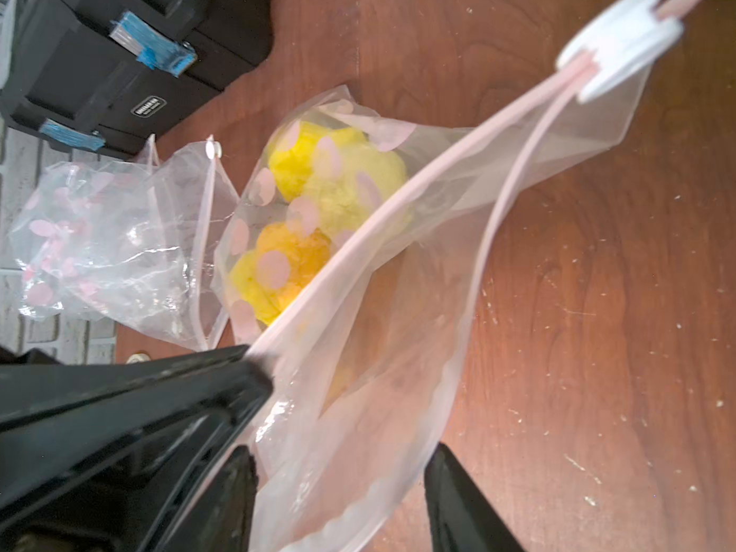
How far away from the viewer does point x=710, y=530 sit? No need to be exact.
Roughly 19 centimeters

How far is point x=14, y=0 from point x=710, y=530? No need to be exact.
Roughly 81 centimeters

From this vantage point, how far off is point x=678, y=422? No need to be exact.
Roughly 19 centimeters

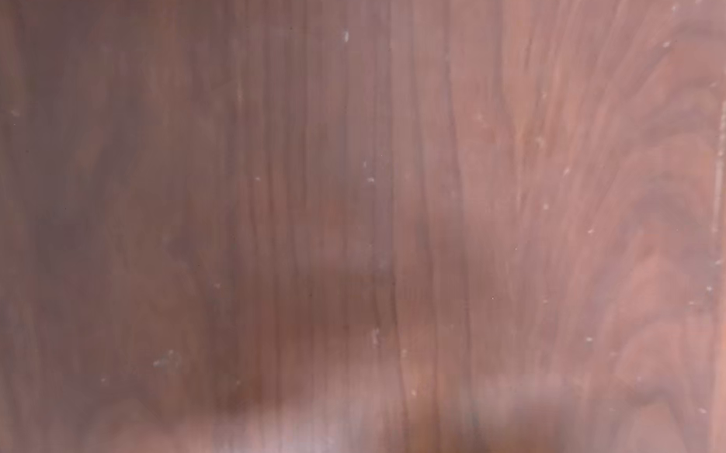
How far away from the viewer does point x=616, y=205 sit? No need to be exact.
Roughly 13 centimeters

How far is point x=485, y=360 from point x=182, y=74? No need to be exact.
Roughly 9 centimeters

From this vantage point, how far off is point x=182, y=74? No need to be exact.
Roughly 12 centimeters

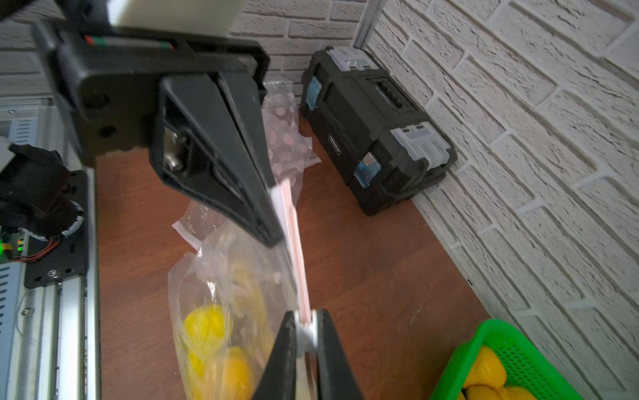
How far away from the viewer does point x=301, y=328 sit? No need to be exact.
Roughly 8 centimeters

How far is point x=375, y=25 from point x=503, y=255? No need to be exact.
Roughly 66 centimeters

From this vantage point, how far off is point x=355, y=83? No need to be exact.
Roughly 53 centimeters

